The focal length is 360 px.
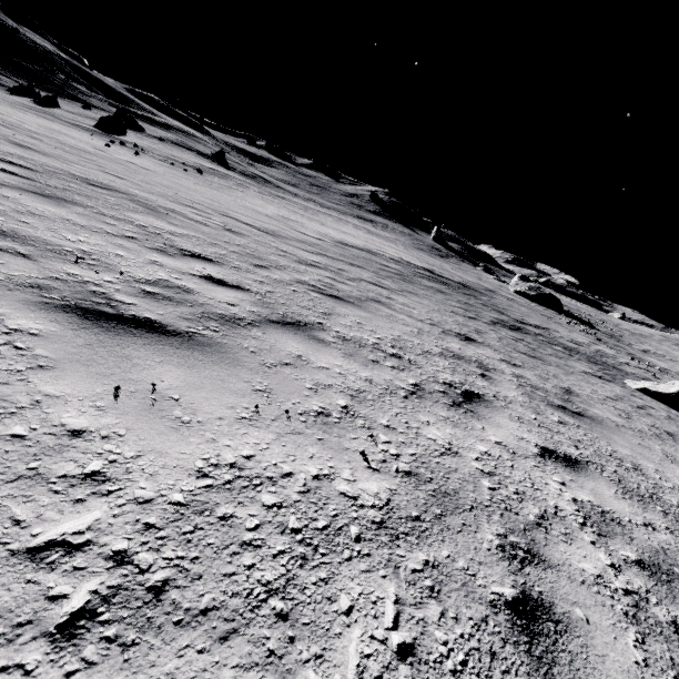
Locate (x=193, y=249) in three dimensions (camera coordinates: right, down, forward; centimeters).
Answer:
(-225, -140, 547)

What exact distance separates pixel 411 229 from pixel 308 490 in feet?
264

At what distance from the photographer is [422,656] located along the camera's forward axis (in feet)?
3.83

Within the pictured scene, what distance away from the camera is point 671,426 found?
7.85 meters

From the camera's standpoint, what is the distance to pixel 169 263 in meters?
4.25

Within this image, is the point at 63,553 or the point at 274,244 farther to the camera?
the point at 274,244

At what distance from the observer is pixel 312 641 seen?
1081mm

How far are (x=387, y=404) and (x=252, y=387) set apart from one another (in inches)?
46.5

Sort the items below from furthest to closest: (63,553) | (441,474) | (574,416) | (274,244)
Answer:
(274,244) → (574,416) → (441,474) → (63,553)

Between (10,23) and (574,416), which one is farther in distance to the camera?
(10,23)

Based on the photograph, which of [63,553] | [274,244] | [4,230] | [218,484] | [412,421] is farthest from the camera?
[274,244]

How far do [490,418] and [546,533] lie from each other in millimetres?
1629

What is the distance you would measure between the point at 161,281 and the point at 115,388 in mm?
2090

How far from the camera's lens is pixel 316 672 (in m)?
1.01

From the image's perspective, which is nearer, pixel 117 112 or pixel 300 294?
pixel 300 294

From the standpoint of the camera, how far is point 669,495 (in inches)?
143

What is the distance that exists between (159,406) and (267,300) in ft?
9.14

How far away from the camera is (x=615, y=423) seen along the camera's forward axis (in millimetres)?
5914

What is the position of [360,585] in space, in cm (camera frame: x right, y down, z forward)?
(8, 91, 132)

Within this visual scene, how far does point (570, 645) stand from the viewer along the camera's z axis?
1.43 meters

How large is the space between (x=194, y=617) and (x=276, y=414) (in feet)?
3.96

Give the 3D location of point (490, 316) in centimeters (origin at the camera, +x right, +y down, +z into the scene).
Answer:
(615, -94, 1442)

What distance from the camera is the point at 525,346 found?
34.3 ft
